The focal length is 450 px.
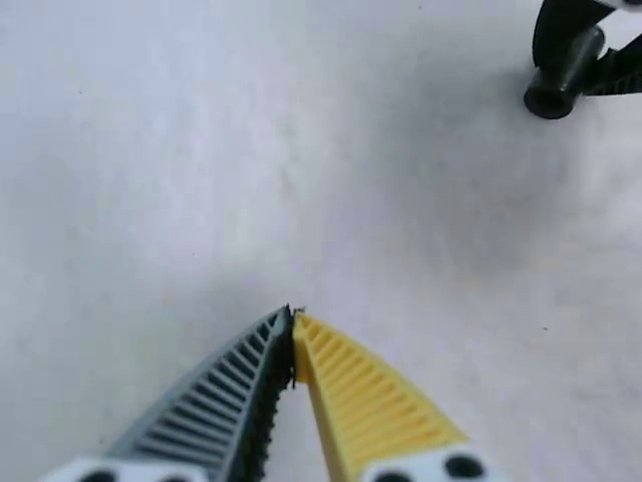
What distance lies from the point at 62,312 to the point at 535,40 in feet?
0.649

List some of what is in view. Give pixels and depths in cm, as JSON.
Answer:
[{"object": "held sleeve", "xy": [554, 92], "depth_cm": 17.1}]

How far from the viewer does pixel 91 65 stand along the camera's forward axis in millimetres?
196

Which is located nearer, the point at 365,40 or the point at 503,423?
the point at 503,423

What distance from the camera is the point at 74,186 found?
178 millimetres

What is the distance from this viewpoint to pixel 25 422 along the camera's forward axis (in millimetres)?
151

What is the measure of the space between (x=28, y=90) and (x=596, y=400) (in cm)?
24.7

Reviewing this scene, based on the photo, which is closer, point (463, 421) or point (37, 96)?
point (463, 421)

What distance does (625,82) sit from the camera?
0.167 metres

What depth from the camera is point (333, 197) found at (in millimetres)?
171

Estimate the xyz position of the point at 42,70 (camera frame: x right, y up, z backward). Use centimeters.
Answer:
(-12.2, 7.5, -19.7)

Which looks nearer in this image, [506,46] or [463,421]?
[463,421]

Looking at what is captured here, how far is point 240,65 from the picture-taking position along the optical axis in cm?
19.2

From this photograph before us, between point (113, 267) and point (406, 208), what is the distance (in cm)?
11.0

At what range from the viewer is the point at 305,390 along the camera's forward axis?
0.149 m

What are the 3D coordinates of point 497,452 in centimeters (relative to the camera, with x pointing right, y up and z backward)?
(5.4, -6.4, -14.1)

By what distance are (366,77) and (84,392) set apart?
158mm

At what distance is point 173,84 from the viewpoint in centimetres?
19.1
